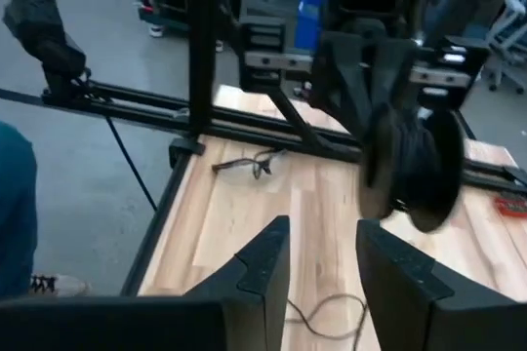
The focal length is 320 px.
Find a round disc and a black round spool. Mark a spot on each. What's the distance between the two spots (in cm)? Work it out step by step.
Round disc: at (428, 215), depth ~ 15.4 cm
Black round spool: at (379, 165), depth ~ 16.1 cm
Offset across the image ~ 3.4 cm
Depth offset = 16.1 - 15.4 = 0.7 cm
Straight-line distance = sqrt(offset across the image**2 + depth offset**2) = sqrt(3.4**2 + 0.7**2) = 3.5 cm
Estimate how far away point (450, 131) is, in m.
0.152
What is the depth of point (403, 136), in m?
0.151
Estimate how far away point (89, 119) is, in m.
1.594
